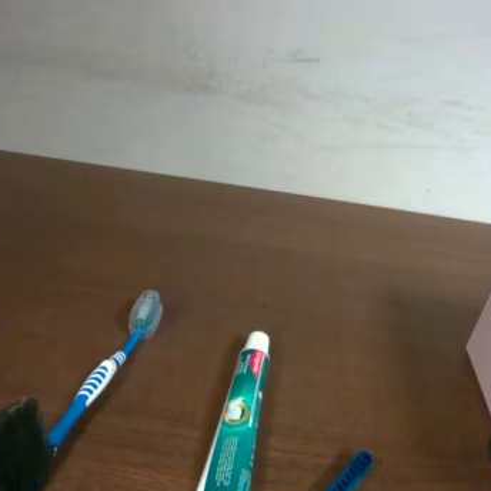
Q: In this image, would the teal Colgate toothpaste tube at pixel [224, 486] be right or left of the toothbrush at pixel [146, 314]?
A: Right
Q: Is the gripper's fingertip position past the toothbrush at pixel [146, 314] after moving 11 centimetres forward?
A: No
